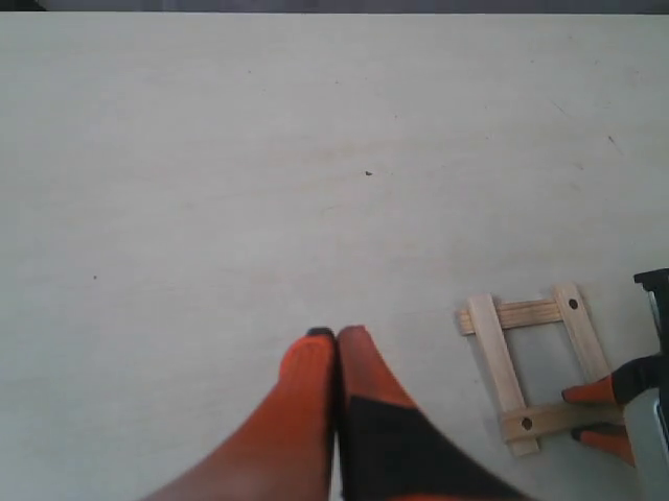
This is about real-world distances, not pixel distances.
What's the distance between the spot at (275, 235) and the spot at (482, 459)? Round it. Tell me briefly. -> My estimate is 8 inches.
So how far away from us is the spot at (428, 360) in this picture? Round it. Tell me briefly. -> The spot at (428, 360) sits about 15 inches away.
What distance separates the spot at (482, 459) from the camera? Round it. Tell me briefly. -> 14 inches, roughly.
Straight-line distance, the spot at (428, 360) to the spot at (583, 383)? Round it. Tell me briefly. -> Around 5 inches.
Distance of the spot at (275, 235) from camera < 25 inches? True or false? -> True
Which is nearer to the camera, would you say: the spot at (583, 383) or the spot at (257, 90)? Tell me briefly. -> Pretty sure it's the spot at (583, 383).
